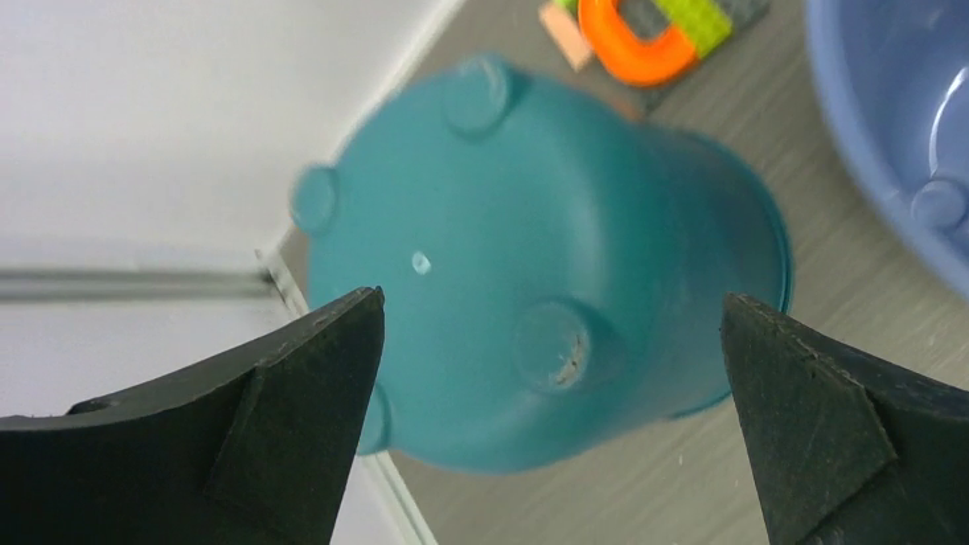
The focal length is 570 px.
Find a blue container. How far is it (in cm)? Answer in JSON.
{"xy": [554, 228], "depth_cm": 22.8}
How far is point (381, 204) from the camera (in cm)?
26.8
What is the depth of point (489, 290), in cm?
23.5
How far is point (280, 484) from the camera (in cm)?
9.4
